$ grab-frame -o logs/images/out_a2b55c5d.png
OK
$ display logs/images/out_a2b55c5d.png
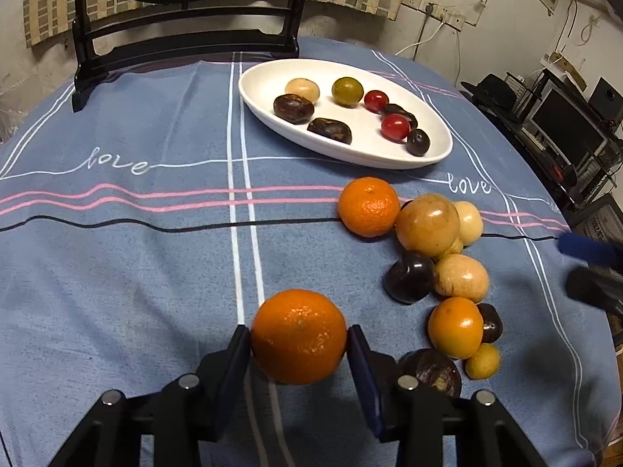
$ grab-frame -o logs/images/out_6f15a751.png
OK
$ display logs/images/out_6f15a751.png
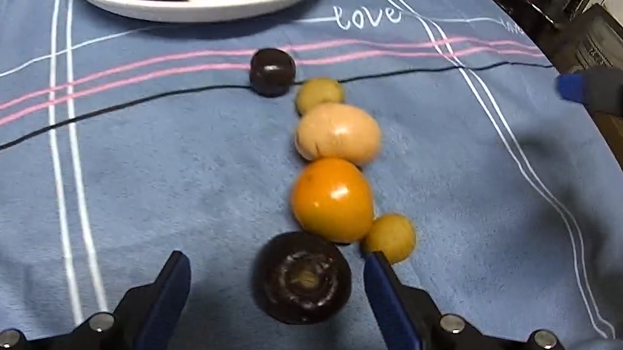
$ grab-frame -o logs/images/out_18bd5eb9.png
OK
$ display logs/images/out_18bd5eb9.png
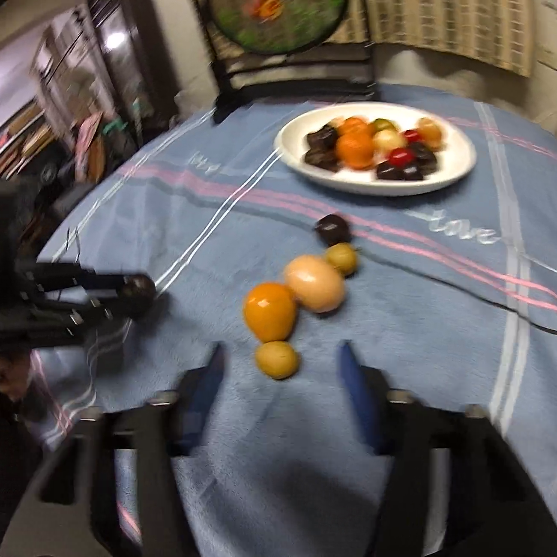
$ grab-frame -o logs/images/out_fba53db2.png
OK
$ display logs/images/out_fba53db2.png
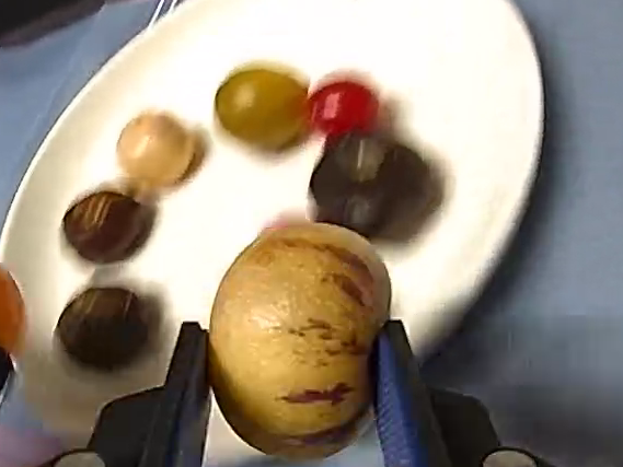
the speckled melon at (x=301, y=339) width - 1 inch
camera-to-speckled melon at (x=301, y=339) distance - 4 inches
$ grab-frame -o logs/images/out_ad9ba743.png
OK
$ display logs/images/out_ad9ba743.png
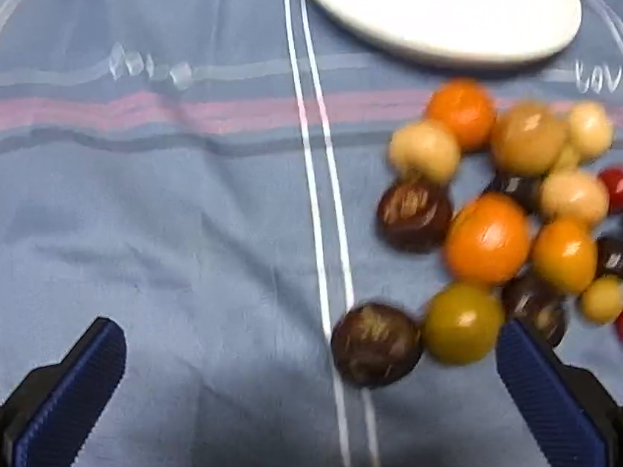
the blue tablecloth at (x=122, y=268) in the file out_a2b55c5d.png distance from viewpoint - 6 inches
